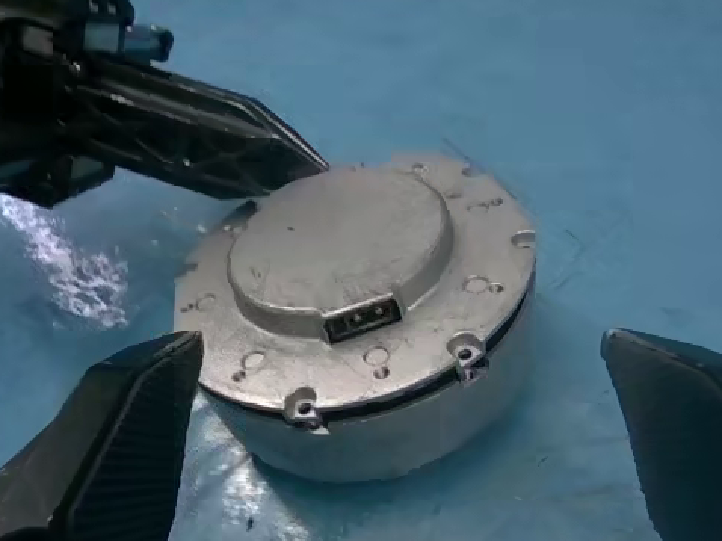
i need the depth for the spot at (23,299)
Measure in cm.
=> approx. 22.0 centimetres
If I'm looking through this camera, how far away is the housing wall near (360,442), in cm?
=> approx. 12.3 centimetres
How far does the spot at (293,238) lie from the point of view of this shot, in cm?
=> approx. 14.3 centimetres
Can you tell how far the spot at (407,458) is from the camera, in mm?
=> approx. 131 millimetres
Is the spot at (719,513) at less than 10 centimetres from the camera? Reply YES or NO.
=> YES
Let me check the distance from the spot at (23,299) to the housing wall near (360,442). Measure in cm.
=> approx. 16.1 centimetres
